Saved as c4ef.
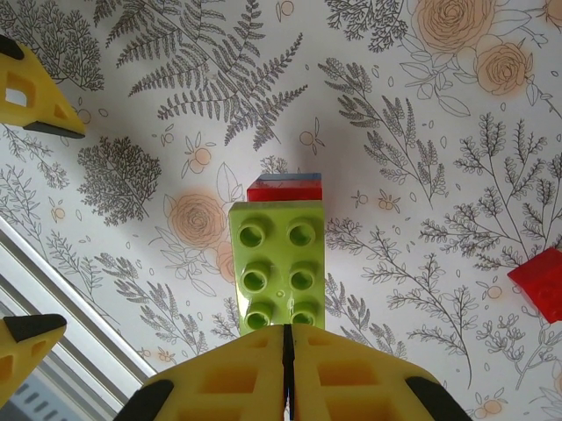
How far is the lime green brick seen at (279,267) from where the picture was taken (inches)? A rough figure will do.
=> The range from the camera to the lime green brick seen at (279,267) is 5 in.
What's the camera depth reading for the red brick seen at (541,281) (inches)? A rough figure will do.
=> The range from the camera to the red brick seen at (541,281) is 8 in.
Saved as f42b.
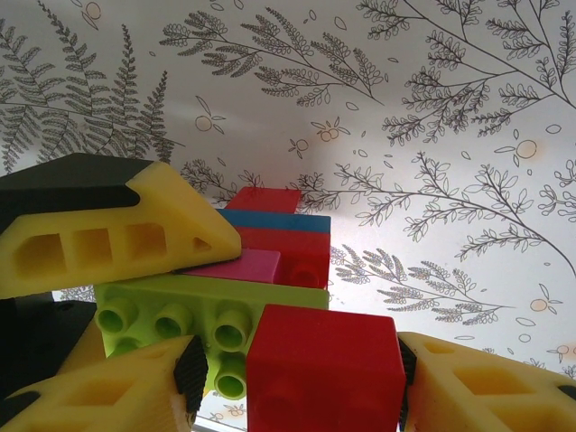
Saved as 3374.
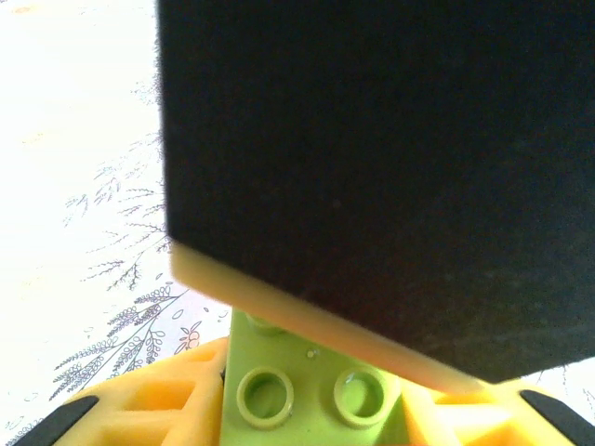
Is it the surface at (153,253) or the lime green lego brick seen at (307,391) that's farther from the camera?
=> Of the surface at (153,253) and the lime green lego brick seen at (307,391), the one with the larger depth is the surface at (153,253).
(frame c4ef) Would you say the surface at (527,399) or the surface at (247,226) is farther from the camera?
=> When the surface at (527,399) and the surface at (247,226) are compared by camera distance, the farther is the surface at (527,399).
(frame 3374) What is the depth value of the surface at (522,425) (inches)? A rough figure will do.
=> The picture puts the surface at (522,425) at a depth of 2 in.
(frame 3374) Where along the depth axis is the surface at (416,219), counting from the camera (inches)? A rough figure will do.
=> The surface at (416,219) is at a depth of 1 in.
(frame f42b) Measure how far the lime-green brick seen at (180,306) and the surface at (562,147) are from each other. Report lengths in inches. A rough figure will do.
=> As the crow flies, the lime-green brick seen at (180,306) to the surface at (562,147) is 7 in.
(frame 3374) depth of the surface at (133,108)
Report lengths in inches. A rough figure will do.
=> The estimated depth of the surface at (133,108) from the camera is 12 in.
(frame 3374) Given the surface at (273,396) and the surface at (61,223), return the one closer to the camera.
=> Depth-wise, of the surface at (273,396) and the surface at (61,223), the nearer is the surface at (273,396).
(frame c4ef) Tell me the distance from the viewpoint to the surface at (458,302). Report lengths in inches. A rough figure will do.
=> The picture puts the surface at (458,302) at a depth of 9 in.
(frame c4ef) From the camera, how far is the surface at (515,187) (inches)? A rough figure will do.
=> The surface at (515,187) has a depth from the camera of 8 in.
